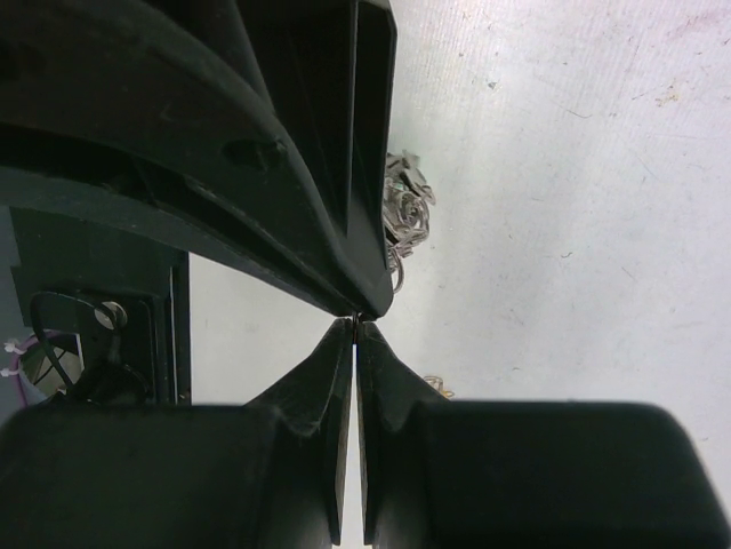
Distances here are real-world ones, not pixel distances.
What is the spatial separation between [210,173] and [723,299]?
1.547ft

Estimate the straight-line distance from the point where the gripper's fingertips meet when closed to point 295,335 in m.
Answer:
0.283

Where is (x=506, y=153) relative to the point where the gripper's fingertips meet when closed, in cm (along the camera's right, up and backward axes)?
(11.3, 11.0, -19.6)

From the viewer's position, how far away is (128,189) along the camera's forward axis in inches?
2.88

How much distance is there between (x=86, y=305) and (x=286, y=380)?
1.296 feet

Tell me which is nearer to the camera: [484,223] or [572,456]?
[572,456]

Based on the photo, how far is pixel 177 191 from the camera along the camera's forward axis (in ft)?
0.266

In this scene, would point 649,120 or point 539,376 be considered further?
point 539,376

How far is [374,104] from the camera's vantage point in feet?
0.386

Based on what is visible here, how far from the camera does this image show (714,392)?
1.430ft

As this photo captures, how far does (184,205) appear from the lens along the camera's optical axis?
83mm

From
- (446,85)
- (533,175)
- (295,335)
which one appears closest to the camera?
(446,85)

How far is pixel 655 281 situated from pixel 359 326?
0.360 metres

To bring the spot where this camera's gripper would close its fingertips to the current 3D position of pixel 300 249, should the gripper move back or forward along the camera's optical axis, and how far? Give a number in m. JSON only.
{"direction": "back", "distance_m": 0.051}

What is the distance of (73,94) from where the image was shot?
4.7 centimetres

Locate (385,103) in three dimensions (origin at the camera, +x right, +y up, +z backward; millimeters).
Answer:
(6, 45, -118)

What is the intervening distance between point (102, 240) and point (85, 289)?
0.056m

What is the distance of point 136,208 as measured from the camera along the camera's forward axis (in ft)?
0.259

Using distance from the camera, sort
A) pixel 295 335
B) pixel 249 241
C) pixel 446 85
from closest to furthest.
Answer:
pixel 249 241 → pixel 446 85 → pixel 295 335

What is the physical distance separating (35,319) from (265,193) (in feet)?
1.481

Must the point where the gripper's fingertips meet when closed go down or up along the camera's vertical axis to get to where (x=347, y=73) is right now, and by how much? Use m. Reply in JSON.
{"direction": "up", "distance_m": 0.061}

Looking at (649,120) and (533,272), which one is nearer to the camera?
(649,120)

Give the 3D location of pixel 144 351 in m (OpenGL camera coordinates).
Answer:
(-0.209, -0.075, -0.427)

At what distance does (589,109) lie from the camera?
329 mm

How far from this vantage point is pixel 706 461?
47.4 cm

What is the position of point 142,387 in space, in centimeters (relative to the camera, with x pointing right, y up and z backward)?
(-21.2, -10.9, -42.9)

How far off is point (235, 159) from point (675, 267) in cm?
42.5
